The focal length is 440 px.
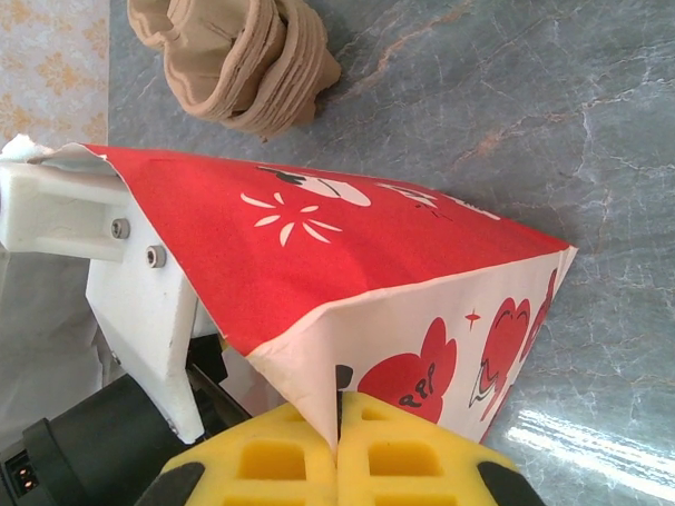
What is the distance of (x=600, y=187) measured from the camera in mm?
267

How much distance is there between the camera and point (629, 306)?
26.2 cm

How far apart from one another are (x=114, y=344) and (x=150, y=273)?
45 mm

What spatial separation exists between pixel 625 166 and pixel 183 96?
0.303 metres

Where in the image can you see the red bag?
(312, 242)

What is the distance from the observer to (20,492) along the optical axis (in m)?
0.120

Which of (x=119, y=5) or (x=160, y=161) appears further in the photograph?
(x=119, y=5)

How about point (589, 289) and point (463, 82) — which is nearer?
point (589, 289)

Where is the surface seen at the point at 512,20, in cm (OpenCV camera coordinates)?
(11.9, -15.7, 29.0)

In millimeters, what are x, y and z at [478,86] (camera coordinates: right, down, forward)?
(100, -119, 307)

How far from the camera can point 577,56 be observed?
10.61 inches

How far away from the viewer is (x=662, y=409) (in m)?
0.256

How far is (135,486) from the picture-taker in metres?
0.126

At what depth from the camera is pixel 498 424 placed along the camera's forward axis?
1.031 feet

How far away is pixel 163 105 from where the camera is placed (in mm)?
531

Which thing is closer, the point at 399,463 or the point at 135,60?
the point at 399,463

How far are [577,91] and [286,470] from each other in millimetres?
290

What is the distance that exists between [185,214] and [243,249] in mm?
15
